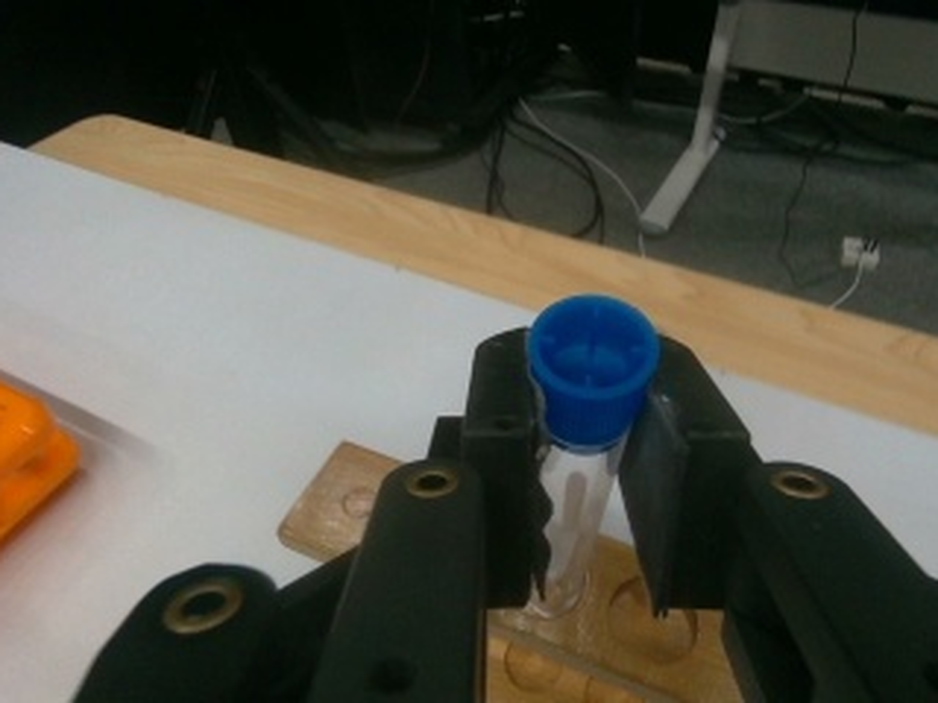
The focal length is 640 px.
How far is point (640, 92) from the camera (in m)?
1.928
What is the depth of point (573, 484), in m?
0.098
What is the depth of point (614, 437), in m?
0.091
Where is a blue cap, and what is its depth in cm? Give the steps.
Pixel: (590, 335)
Endpoints: (593, 297), (593, 446)
Apparent size = 446 − 297 = 149 px
Physical size ≈ 2.1 cm
Distance from the camera = focal length × physical size ÷ apparent size = 640 × 2.1 ÷ 149 = 9.0 cm
